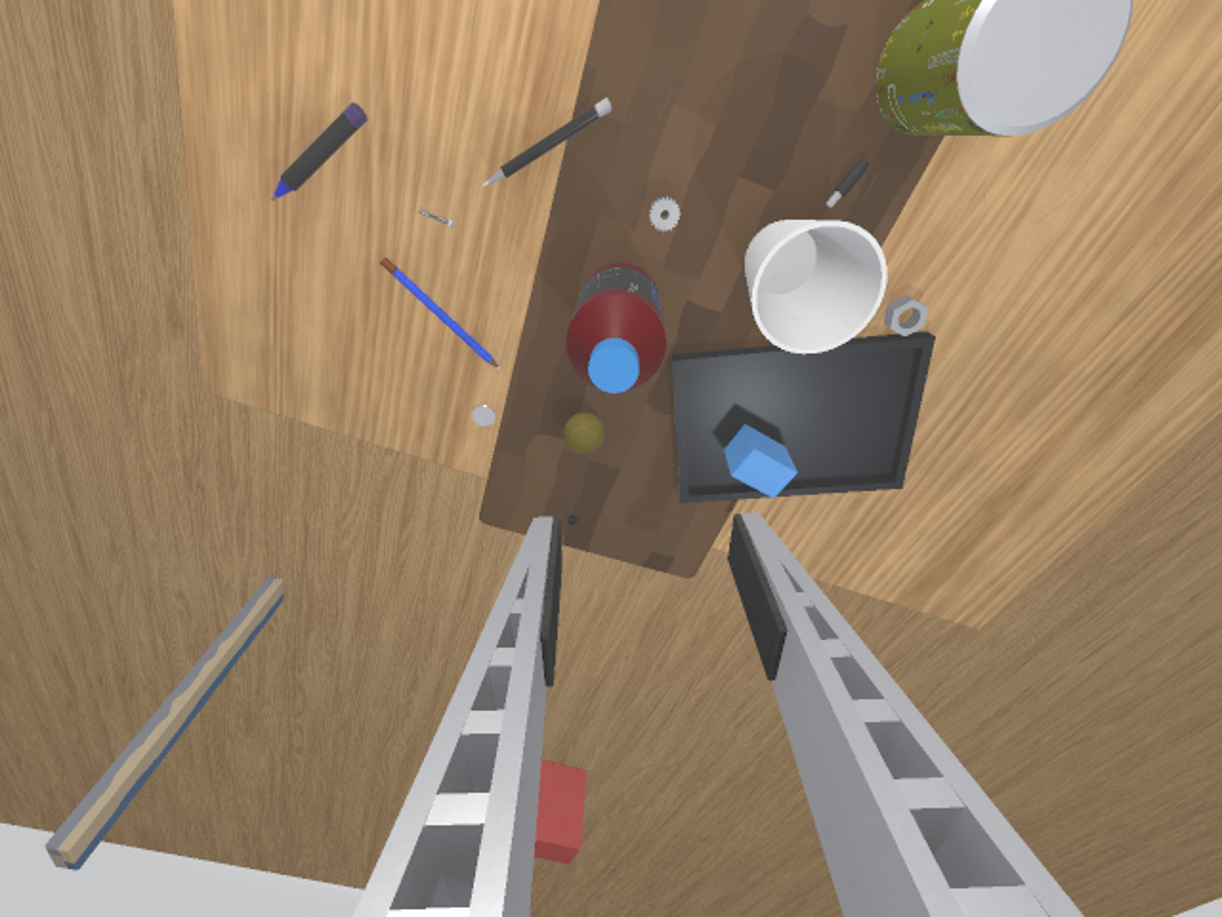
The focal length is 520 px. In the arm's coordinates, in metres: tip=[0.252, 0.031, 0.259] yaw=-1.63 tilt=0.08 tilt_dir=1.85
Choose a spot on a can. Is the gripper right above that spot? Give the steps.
Can: pixel (997, 63)
Going straight down, the gripper lands at: (639, 246)
Offset right in the image ≈ 0.166 m
Offset up in the image ≈ 0.101 m
Image right, in the arm's axes = (cos(yaw), sin(yaw)) = (cos(-1.63), sin(-1.63)) = (-0.059, -0.998)
Image up, in the arm's axes = (-sin(yaw), cos(yaw)) = (0.998, -0.059)
Move = offset right × image right + offset up × image up = 0.166 × (-0.059, -0.998) + 0.101 × (0.998, -0.059) = (0.091, -0.172) m
Target = tip + move = (0.252, 0.031) + (0.091, -0.172) = (0.343, -0.141) m
Distance to move = √(0.091² + (-0.172)²) = 0.195 m
Lined up (within 0.02 m)? 0.195 ≥ 0.02, so no
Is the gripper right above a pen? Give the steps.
Pen: pixel (552, 140)
Going straight down, the gripper lands at: (639, 246)
Offset right in the image ≈ -0.062 m
Offset up in the image ≈ 0.069 m
Image right, in the arm's axes = (cos(yaw), sin(yaw)) = (cos(-1.63), sin(-1.63)) = (-0.059, -0.998)
Image up, in the arm's axes = (-sin(yaw), cos(yaw)) = (0.998, -0.059)
Move = offset right × image right + offset up × image up = -0.062 × (-0.059, -0.998) + 0.069 × (0.998, -0.059) = (0.073, 0.058) m
Target = tip + move = (0.252, 0.031) + (0.073, 0.058) = (0.325, 0.089) m
Distance to move = √(0.073² + 0.058²) = 0.093 m
Lined up (within 0.02 m)? 0.093 ≥ 0.02, so no
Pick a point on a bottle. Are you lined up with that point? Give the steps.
Bottle: pixel (617, 329)
Going straight down, the gripper lands at: (639, 246)
Offset right in the image ≈ -0.013 m
Offset up in the image ≈ -0.028 m
Image right, in the arm's axes = (cos(yaw), sin(yaw)) = (cos(-1.63), sin(-1.63)) = (-0.059, -0.998)
Image up, in the arm's axes = (-sin(yaw), cos(yaw)) = (0.998, -0.059)
Move = offset right × image right + offset up × image up = -0.013 × (-0.059, -0.998) + (-0.028) × (0.998, -0.059) = (-0.027, 0.015) m
Target = tip + move = (0.252, 0.031) + (-0.027, 0.015) = (0.225, 0.046) m
Distance to move = √((-0.027)² + 0.015²) = 0.031 m
Lined up (within 0.02 m)? 0.031 ≥ 0.02, so no
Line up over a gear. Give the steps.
Gear: pixel (659, 209)
Going straight down, the gripper lands at: (639, 246)
Offset right in the image ≈ 0.013 m
Offset up in the image ≈ 0.027 m
Image right, in the arm's axes = (cos(yaw), sin(yaw)) = (cos(-1.63), sin(-1.63)) = (-0.059, -0.998)
Image up, in the arm's axes = (-sin(yaw), cos(yaw)) = (0.998, -0.059)
Move = offset right × image right + offset up × image up = 0.013 × (-0.059, -0.998) + 0.027 × (0.998, -0.059) = (0.026, -0.015) m
Target = tip + move = (0.252, 0.031) + (0.026, -0.015) = (0.278, 0.016) m
Distance to move = √(0.026² + (-0.015)²) = 0.030 m
Lined up already (within 0.02 m)? 0.030 ≥ 0.02, so no
